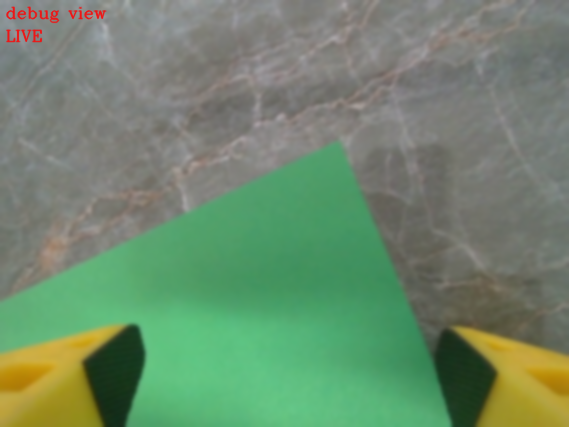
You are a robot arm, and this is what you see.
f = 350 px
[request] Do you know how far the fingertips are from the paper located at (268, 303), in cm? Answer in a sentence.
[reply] The fingertips are 1.7 centimetres from the paper located at (268, 303).
